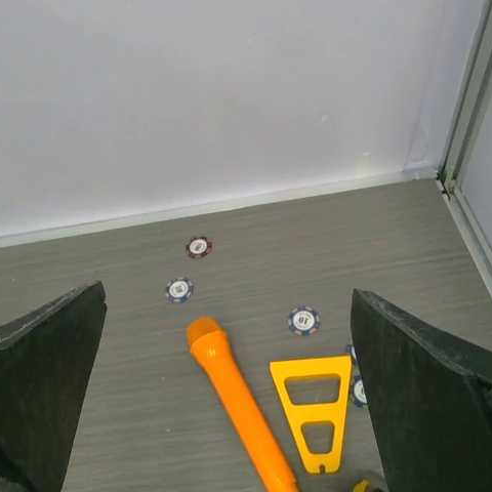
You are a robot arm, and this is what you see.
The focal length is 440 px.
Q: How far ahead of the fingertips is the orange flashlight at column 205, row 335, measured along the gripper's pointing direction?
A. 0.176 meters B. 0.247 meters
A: A
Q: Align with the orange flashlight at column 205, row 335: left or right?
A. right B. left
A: B
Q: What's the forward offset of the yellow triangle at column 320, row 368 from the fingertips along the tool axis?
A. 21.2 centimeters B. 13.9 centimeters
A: B
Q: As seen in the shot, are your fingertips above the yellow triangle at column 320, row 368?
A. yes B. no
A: A
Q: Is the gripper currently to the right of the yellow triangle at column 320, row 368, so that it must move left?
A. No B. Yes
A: A
